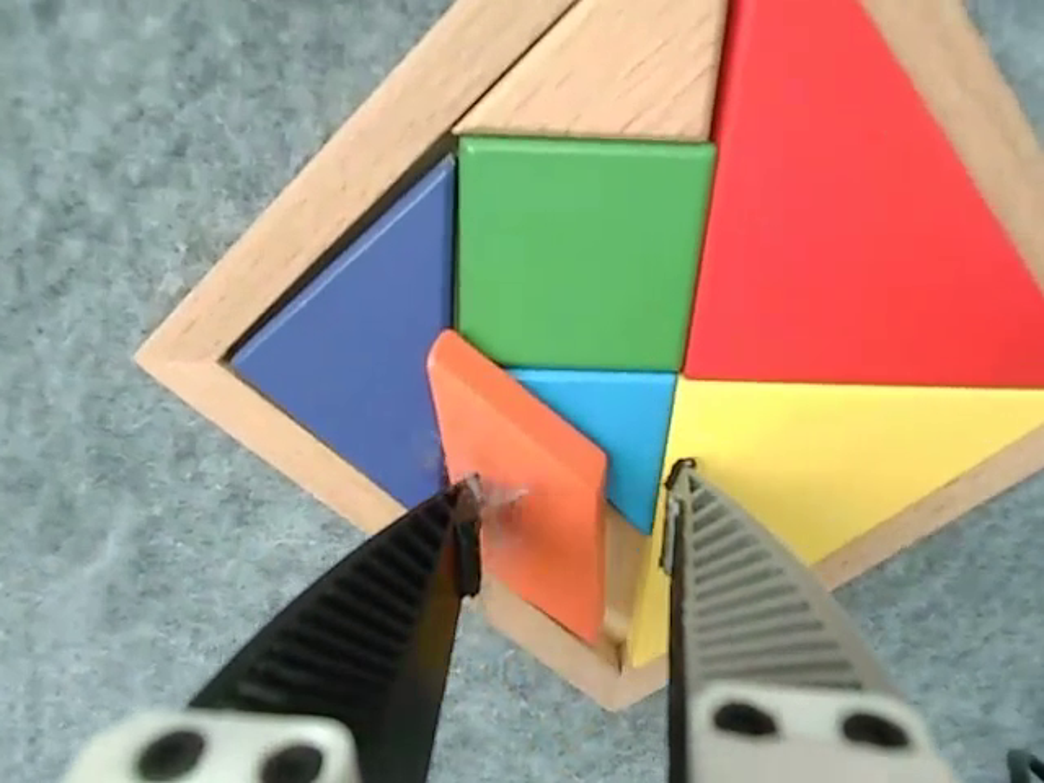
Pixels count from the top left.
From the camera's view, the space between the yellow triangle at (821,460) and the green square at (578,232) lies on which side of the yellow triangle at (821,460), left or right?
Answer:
left
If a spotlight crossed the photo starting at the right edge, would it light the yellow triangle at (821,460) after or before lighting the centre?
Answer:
before
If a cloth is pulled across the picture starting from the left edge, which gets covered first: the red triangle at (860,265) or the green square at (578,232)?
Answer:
the green square
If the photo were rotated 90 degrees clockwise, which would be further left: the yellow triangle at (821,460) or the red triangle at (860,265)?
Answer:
the yellow triangle
